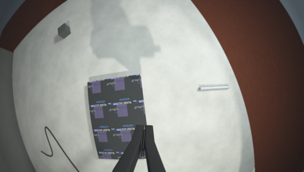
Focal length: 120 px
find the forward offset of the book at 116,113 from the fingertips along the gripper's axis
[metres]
about 0.088 m
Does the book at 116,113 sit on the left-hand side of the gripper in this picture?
yes
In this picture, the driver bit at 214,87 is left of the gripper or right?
right
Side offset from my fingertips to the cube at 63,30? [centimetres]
24.3 cm to the left
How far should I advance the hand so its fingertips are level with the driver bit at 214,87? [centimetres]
about 11.8 cm
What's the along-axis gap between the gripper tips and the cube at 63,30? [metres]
about 0.169 m
